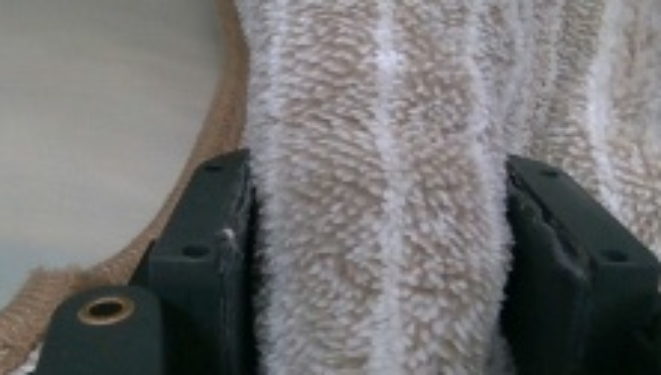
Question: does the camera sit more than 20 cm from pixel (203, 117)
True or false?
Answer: False.

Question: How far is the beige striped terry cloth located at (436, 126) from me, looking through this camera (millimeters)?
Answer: About 88 mm from the camera.

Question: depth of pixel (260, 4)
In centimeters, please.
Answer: Looks like 9.9 cm.

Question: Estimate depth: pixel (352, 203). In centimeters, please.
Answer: I'd say 8.2 cm.

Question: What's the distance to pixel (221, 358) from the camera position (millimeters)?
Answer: Roughly 73 mm.

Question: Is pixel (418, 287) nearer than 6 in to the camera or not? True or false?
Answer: True.

